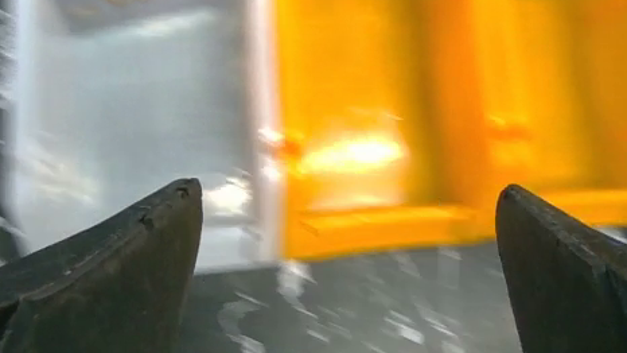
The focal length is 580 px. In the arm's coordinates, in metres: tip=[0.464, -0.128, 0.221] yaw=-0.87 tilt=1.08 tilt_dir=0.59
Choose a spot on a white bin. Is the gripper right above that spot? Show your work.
White bin: pixel (141, 105)
Where the gripper would land: (289, 214)
Offset right in the image ≈ -0.083 m
Offset up in the image ≈ 0.065 m
Image right, in the arm's axes = (cos(yaw), sin(yaw)) = (cos(-0.87), sin(-0.87)) = (0.645, -0.764)
Image up, in the arm's axes = (-sin(yaw), cos(yaw)) = (0.764, 0.645)
Move = offset right × image right + offset up × image up = -0.083 × (0.645, -0.764) + 0.065 × (0.764, 0.645) = (-0.004, 0.105) m
New position = tip + move = (0.464, -0.128) + (-0.004, 0.105) = (0.460, -0.023) m
Length of the move = √((-0.004)² + 0.105²) = 0.105 m
Lined up (within 0.02 m)? 0.105 ≥ 0.02, so no
